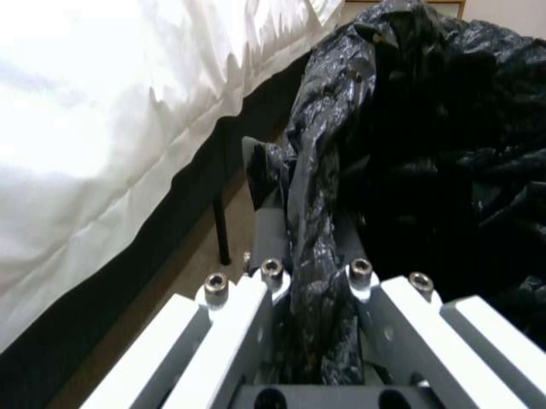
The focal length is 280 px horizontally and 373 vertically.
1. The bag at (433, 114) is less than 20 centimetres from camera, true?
yes
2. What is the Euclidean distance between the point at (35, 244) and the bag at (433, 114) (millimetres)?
about 294 millimetres
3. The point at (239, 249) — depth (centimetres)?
about 75.6 centimetres
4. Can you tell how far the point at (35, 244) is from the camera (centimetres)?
about 21.7 centimetres
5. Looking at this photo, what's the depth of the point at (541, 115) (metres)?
about 0.153 metres
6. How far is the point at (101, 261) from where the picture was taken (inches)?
about 10.8 inches
